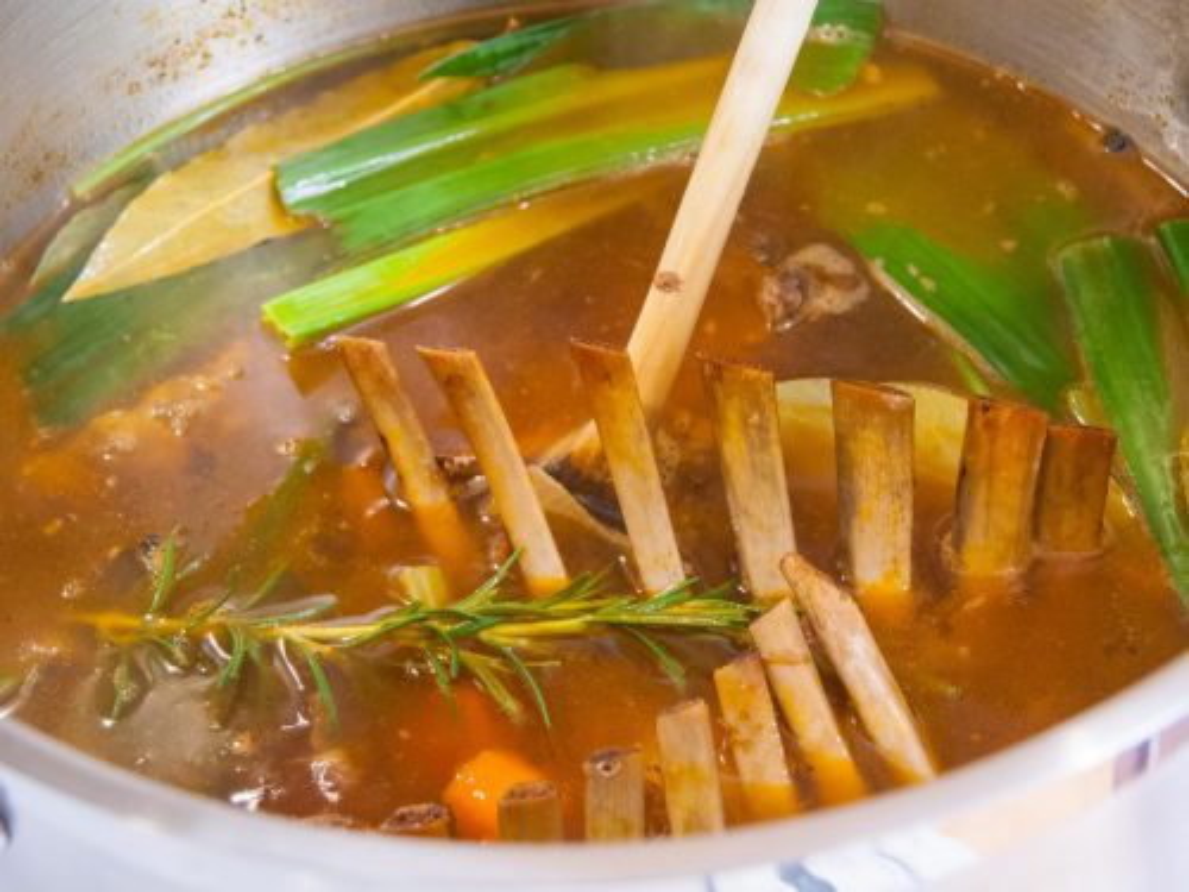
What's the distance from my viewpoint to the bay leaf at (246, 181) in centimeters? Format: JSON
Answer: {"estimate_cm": 60.9}
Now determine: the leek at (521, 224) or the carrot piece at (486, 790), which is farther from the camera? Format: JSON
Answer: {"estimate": "leek"}
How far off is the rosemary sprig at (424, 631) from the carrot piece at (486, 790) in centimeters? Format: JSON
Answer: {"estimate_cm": 3.5}
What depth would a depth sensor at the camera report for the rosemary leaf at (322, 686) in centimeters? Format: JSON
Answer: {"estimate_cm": 46.2}
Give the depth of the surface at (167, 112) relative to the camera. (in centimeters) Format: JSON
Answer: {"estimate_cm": 64.7}
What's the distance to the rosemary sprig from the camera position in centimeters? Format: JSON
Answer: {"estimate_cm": 47.8}
